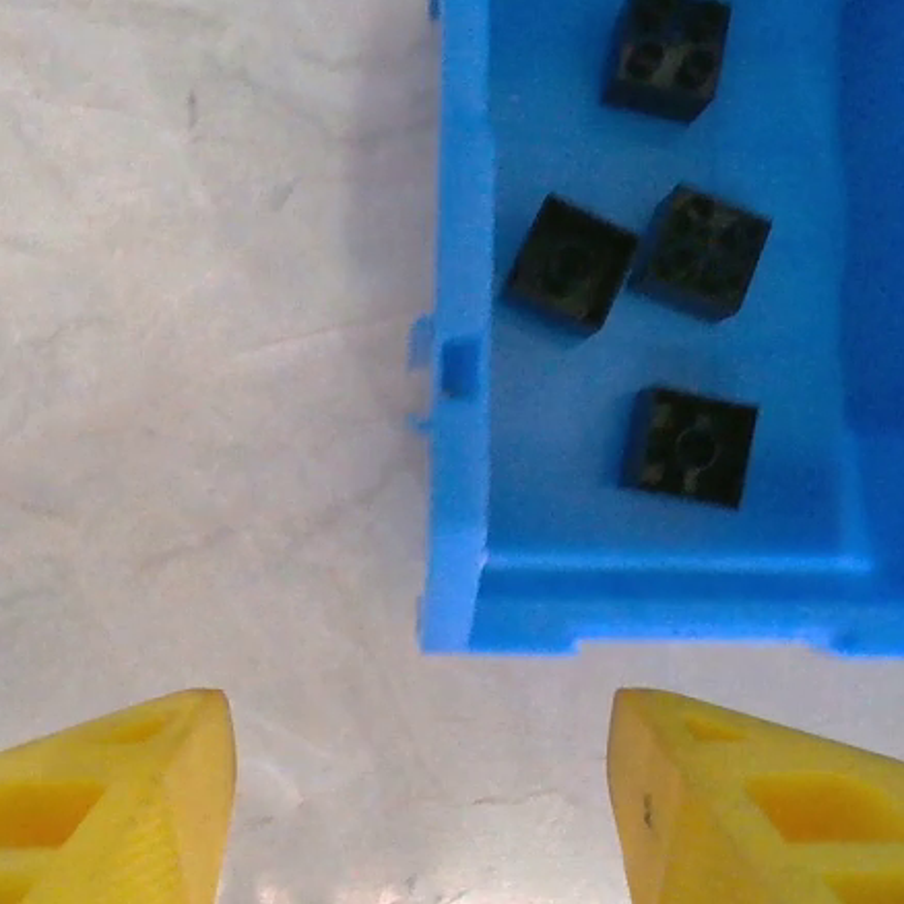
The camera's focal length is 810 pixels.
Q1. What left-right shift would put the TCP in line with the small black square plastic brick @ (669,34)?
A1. Right: 8.1 centimetres

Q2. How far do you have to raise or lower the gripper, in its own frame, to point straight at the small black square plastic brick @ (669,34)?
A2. Up: 7.3 centimetres

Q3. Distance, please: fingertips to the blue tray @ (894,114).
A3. Around 25.1 centimetres

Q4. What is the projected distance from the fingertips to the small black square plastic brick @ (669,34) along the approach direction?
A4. Around 21.5 centimetres

